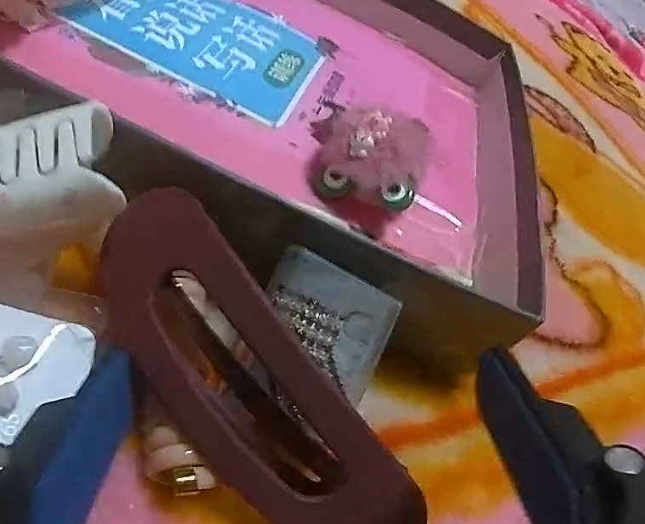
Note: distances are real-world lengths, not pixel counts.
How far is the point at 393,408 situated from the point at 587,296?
139 mm

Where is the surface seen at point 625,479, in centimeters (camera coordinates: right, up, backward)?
(4.7, -3.5, -6.7)

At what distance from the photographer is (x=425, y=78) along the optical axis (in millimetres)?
290

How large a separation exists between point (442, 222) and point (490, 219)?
0.021m

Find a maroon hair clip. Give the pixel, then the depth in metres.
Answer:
(263, 391), 0.111 metres

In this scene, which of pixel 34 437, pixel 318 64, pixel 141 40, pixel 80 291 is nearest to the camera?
pixel 34 437

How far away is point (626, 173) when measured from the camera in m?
0.352

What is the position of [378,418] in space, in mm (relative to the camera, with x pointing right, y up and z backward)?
(17, -47, -150)

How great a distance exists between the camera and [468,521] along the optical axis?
14.0cm

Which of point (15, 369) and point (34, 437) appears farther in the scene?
point (15, 369)

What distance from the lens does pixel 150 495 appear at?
11.0cm

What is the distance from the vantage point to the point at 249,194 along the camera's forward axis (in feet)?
0.425

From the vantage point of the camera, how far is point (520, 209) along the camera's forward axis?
0.193 metres

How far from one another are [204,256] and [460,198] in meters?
0.149

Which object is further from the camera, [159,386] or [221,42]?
[221,42]

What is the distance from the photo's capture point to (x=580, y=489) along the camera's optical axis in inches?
2.73

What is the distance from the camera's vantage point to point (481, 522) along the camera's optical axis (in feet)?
0.464

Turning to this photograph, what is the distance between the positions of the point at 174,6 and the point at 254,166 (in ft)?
0.355
